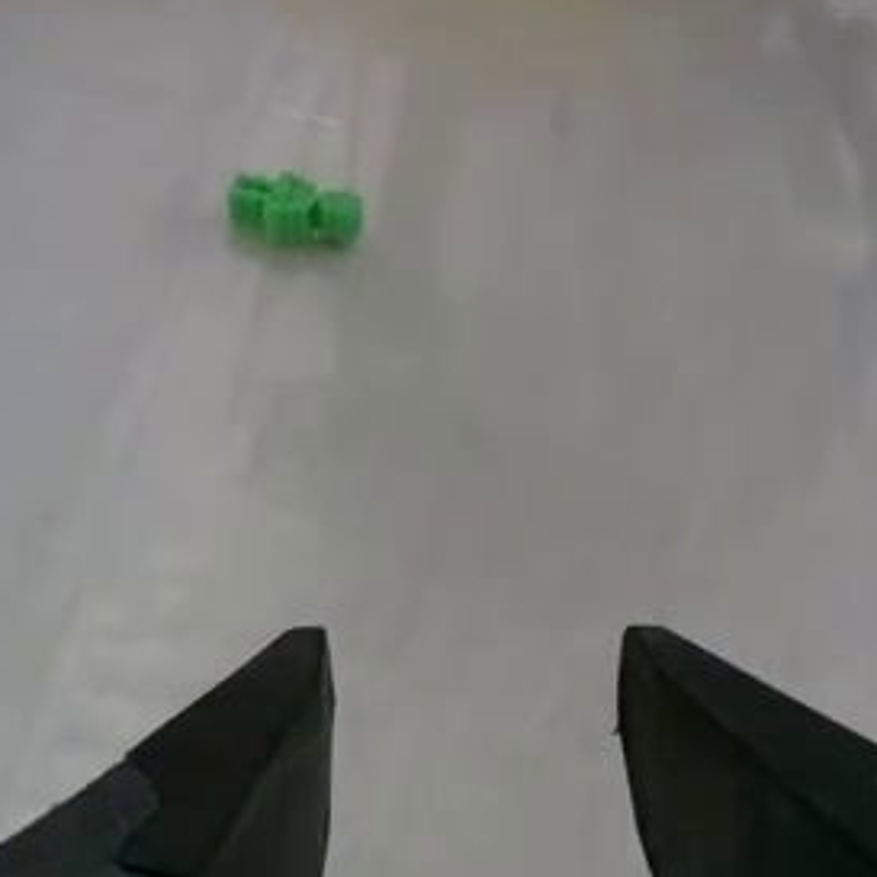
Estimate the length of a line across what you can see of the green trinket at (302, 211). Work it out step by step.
Physical span ≈ 3.4 cm
Opposite edges: (228, 205), (362, 217)
Apparent span = sqrt((362 - 228)^2 + (217 - 205)^2) = 135 px
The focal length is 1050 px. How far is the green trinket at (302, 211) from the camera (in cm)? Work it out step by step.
Depth = focal length * physical span / apparent span = 1050 * 3.4 / 135 = 26.4 cm
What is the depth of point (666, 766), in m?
0.091
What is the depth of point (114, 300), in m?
0.243
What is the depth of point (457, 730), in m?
0.185
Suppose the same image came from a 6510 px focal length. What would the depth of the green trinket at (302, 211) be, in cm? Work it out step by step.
Depth = focal length * physical span / apparent span = 6510 * 3.4 / 135 = 164.0 cm
